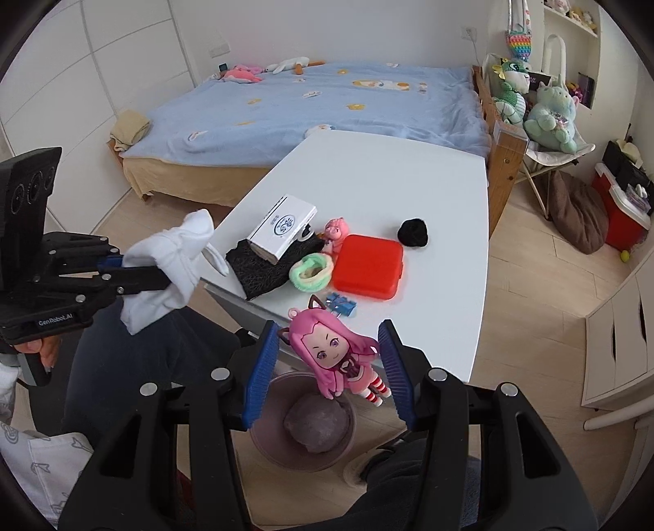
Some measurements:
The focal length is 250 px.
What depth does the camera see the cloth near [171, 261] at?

13.3 cm

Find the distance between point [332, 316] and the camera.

12.0 cm

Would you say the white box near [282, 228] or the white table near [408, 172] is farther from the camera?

the white table

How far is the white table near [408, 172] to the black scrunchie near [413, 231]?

14.3 cm

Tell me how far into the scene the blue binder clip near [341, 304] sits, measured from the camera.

22.8 cm

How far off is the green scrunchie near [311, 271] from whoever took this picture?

23.4 cm

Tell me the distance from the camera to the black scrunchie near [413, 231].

25.8 cm

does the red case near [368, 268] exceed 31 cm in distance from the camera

no

